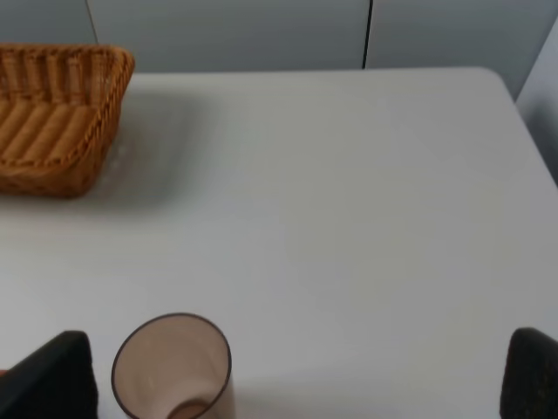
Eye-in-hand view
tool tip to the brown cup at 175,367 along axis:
19.0 cm
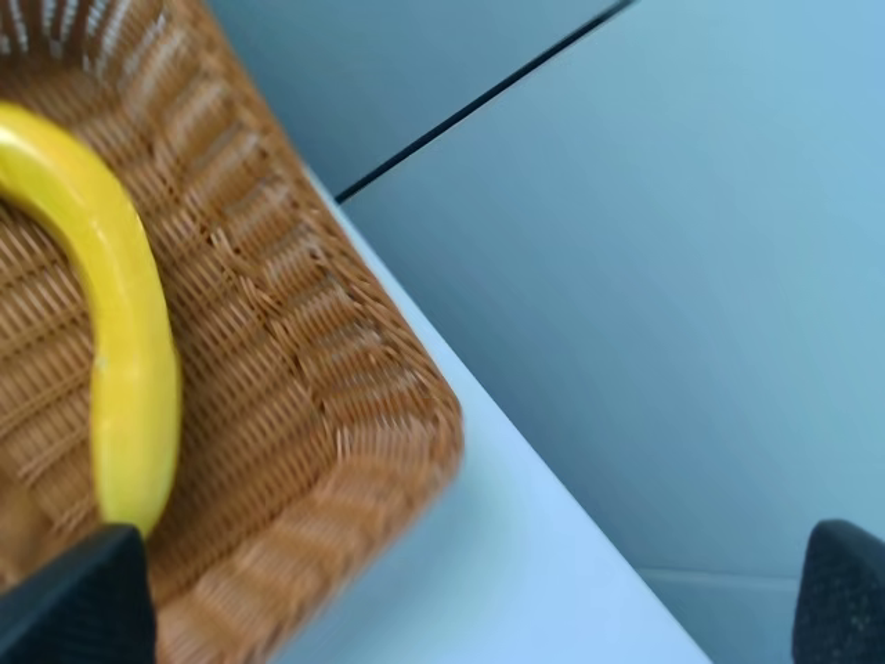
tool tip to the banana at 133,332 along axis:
22.8 cm
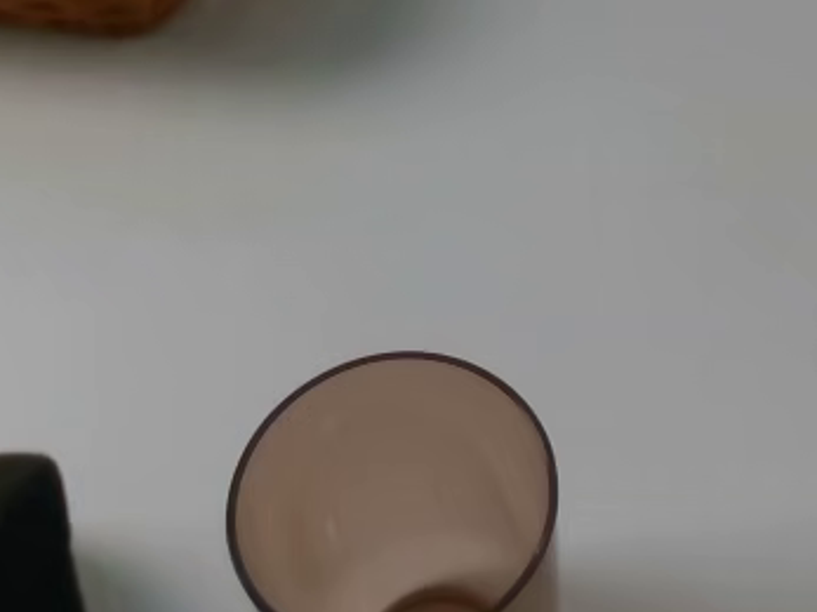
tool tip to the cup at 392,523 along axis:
19.1 cm
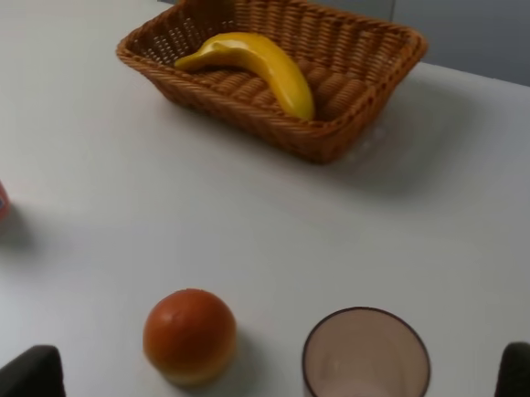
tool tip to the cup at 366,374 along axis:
19.3 cm
